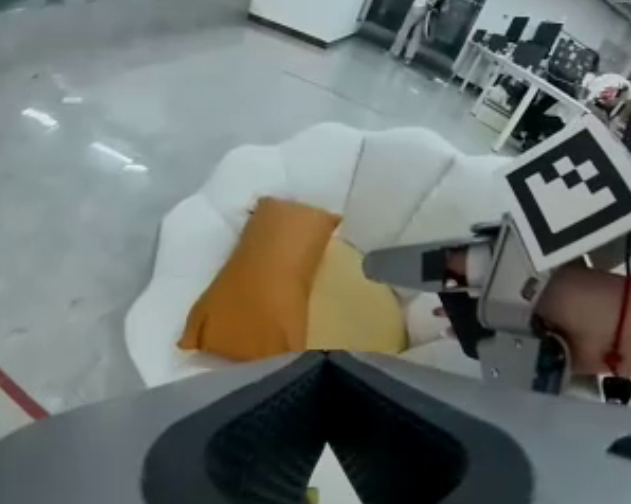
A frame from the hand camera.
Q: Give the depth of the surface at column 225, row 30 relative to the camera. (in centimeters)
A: Roughly 248.8cm.
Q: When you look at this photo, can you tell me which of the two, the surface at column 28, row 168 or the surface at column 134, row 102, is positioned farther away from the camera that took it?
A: The surface at column 134, row 102.
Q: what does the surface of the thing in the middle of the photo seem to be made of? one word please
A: fabric
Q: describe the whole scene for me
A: an orange pillow is lying on a white, petal-edged seat with a yellow middle, on a shiny grey floor. a hand with a gripper and a black and white marker reaches in from the right, and another gripper shows along the bottom. desks, dark chairs and someone standing are in the background.
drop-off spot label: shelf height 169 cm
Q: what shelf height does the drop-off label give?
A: 169 cm
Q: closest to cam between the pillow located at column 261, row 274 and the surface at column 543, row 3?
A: The pillow located at column 261, row 274.
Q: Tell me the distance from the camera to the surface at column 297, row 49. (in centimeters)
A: Roughly 271.1cm.
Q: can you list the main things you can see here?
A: there's an orange pillow, a white scalloped seat with a yellow middle, a black and white square marker, gripper parts, a hand, and some desks and chairs in the back.
